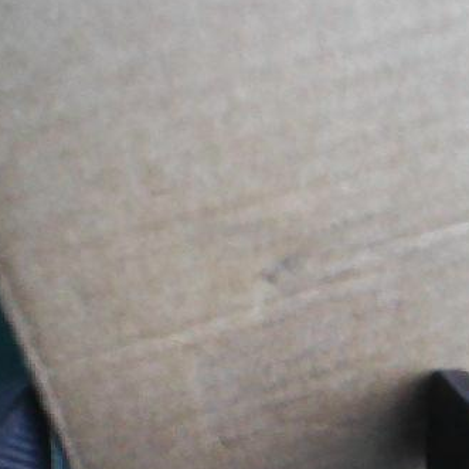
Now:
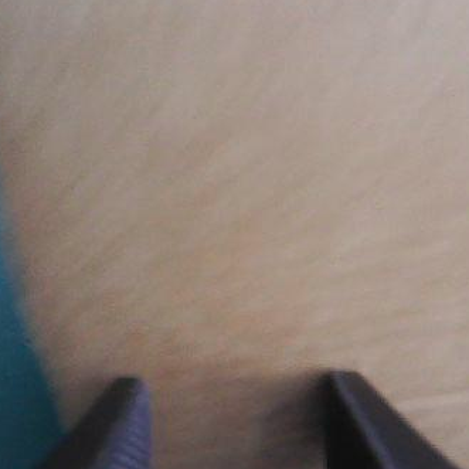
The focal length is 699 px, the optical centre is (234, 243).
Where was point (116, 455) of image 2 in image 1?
on the gripper
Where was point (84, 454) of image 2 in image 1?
on the gripper
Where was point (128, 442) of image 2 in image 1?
on the gripper
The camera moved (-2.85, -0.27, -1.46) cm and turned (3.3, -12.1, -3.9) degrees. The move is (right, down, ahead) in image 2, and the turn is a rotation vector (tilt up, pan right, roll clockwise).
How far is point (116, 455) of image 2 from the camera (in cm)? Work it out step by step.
Match in image 1: it moves with the camera, so can't triangulate
Estimated depth ≈ 9.2 cm
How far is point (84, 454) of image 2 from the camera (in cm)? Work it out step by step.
Match in image 1: it moves with the camera, so can't triangulate
Estimated depth ≈ 9.0 cm
